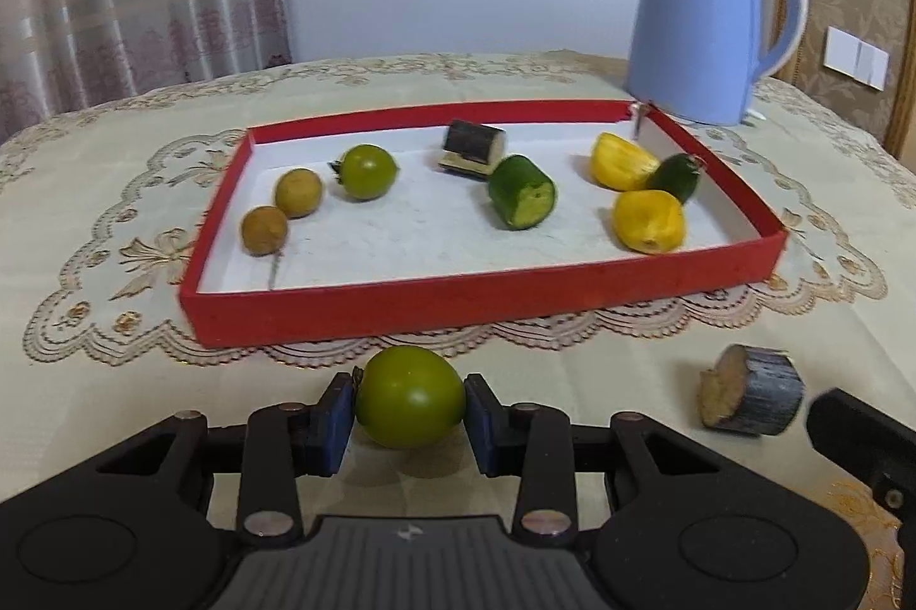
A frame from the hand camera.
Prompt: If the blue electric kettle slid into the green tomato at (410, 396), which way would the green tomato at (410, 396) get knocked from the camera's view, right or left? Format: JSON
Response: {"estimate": "left"}

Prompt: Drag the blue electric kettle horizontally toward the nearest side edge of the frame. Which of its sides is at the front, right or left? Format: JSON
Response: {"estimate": "right"}

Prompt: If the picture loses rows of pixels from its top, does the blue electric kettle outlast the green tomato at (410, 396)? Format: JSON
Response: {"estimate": "no"}

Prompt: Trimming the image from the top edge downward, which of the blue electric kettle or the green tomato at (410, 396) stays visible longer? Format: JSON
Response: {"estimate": "the green tomato"}

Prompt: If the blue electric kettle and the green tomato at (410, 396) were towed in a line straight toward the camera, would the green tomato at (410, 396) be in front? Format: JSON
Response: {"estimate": "yes"}

